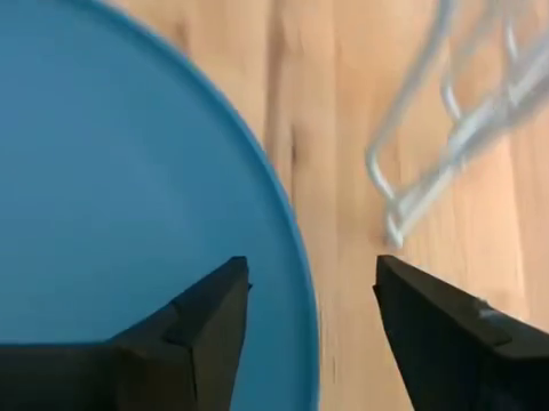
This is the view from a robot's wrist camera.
Q: Depth reading at the surface at (66, 328)?
A: Approximately 165 millimeters.
Q: Say how far the surface at (66, 328) is from the surface at (336, 301).
A: Approximately 133 millimeters.
Q: Is it the case that the surface at (272, 18) is closer to the camera than the surface at (105, 248)?
A: No.
Q: Do you think the surface at (336, 301) or the surface at (8, 322) is closer to the camera?
A: The surface at (8, 322).
Q: Camera-to-surface at (404, 160) range?
A: Approximately 230 millimeters.
